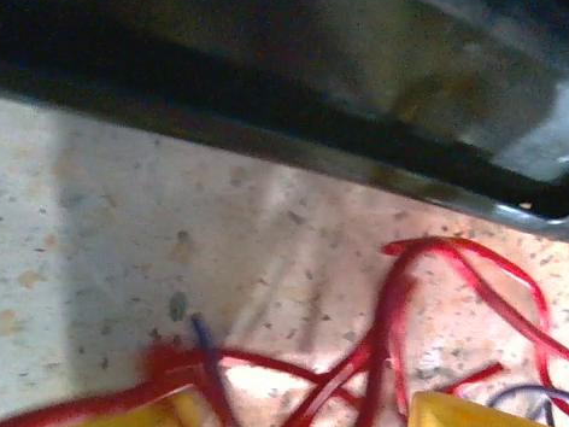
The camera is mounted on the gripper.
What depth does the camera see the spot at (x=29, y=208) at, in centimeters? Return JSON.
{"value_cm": 7.0}
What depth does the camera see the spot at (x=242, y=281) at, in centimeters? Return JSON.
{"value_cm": 8.6}
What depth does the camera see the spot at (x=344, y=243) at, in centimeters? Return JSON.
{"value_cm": 9.2}
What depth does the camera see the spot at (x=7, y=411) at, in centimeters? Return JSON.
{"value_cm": 7.6}
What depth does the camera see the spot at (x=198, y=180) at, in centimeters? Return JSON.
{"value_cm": 7.8}
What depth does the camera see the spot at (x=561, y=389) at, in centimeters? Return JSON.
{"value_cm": 13.5}
